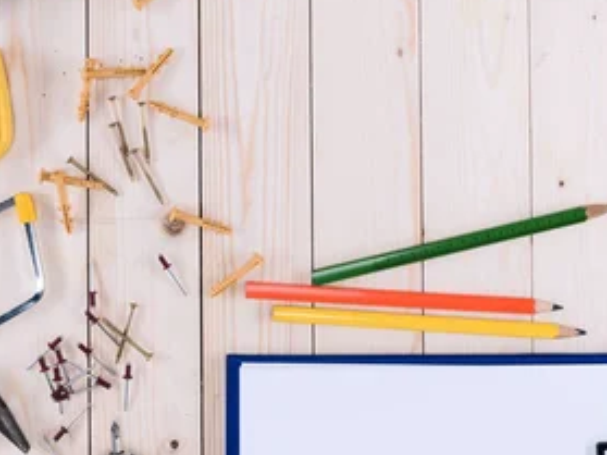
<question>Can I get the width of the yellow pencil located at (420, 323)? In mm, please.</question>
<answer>8 mm.</answer>
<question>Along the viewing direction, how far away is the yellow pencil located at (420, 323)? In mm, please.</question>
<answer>1094 mm.</answer>
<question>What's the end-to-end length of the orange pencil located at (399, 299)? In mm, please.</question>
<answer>229 mm.</answer>
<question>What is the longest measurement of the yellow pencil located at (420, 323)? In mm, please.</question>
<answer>228 mm.</answer>
